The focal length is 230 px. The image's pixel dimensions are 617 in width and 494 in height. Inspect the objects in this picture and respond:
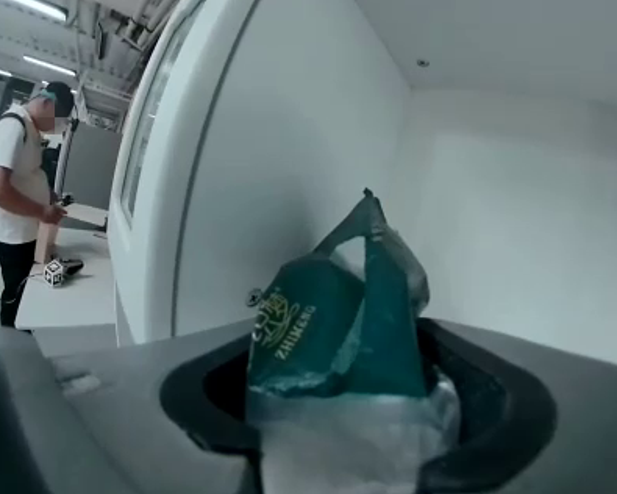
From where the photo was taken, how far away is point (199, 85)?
10.4 centimetres

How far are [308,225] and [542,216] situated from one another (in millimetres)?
243

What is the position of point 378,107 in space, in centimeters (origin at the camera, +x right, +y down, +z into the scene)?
(7.3, -15.1, 21.7)

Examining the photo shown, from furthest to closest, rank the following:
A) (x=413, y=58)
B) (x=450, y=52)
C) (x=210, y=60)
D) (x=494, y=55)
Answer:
(x=413, y=58)
(x=450, y=52)
(x=494, y=55)
(x=210, y=60)

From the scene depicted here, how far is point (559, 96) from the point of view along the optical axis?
13.3 cm

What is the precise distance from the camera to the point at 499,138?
190 mm

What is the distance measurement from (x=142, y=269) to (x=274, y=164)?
10.4 centimetres

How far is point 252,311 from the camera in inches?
7.23

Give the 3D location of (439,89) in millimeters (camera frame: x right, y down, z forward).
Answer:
(164, -197, 226)

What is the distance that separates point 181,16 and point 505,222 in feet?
1.533

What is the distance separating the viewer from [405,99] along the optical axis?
251mm

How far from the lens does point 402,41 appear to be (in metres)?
0.173

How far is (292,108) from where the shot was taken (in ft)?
0.491

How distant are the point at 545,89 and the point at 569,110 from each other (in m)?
0.036

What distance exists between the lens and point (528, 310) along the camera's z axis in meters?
0.189

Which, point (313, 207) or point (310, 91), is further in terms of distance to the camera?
point (313, 207)

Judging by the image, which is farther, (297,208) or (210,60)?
(297,208)

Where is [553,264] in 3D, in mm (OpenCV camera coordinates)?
(249, 34, 169)

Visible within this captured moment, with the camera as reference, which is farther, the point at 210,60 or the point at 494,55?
the point at 494,55

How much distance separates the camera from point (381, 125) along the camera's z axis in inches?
9.13

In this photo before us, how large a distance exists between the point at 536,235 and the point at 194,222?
0.303m

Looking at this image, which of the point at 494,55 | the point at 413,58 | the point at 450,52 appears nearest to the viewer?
the point at 494,55

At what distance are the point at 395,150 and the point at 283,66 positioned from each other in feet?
0.629
